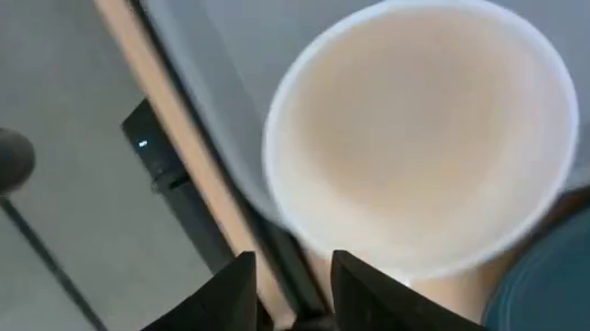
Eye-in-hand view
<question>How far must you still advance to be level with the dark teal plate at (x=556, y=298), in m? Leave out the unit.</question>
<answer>0.070</answer>
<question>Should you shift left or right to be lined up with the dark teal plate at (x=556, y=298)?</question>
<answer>right</answer>
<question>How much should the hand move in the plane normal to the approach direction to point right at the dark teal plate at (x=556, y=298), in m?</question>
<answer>right 0.149 / down 0.059</answer>
